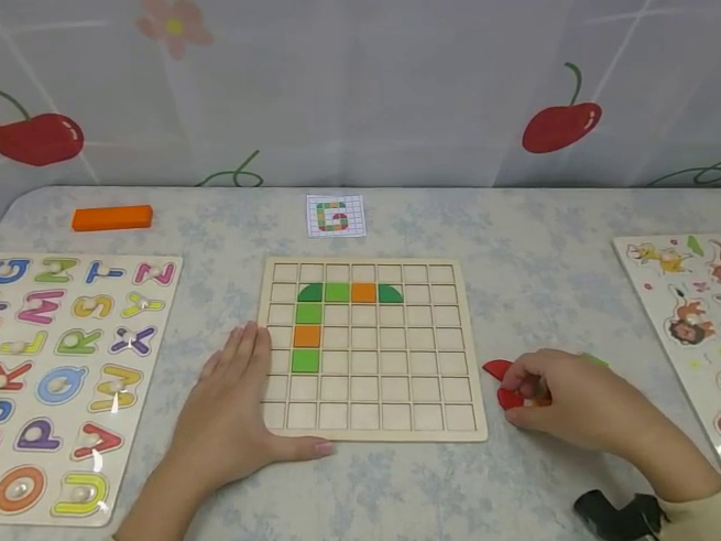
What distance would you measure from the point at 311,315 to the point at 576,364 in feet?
0.849

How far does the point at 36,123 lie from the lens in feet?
1.903

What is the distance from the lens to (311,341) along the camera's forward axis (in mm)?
540

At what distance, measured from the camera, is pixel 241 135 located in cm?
60.1

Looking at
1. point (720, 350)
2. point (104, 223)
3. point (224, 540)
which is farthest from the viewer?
point (104, 223)

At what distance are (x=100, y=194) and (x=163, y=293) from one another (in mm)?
201

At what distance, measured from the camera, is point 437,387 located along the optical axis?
514mm

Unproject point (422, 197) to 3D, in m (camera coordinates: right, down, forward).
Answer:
(0.078, -0.103, 0.662)

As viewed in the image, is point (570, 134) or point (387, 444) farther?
point (570, 134)

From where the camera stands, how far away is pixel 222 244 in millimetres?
619

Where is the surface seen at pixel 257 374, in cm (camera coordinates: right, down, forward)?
(-9.6, 10.7, 49.2)

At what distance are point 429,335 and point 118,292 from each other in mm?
340

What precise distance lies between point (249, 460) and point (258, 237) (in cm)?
28.1

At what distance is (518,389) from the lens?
0.510 metres

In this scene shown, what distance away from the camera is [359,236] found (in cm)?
63.0

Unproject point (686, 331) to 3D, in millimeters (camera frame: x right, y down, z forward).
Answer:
(333, 69, 553)

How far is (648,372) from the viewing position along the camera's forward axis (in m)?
0.528

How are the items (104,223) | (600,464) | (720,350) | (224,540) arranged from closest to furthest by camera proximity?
(224,540) → (600,464) → (720,350) → (104,223)

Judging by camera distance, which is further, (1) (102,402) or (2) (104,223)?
(2) (104,223)

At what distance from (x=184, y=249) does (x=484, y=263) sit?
1.145ft

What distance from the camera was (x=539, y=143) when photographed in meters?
0.640

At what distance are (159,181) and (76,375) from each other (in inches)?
11.16

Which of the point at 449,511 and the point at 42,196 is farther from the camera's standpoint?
the point at 42,196
